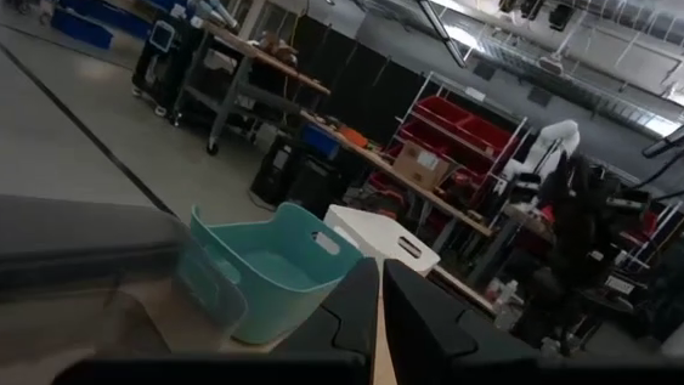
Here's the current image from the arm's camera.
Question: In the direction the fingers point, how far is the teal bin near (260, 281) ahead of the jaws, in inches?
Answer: about 7.5 in

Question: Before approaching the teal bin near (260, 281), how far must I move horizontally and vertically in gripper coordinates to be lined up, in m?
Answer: 0.084 m left / 0.110 m down

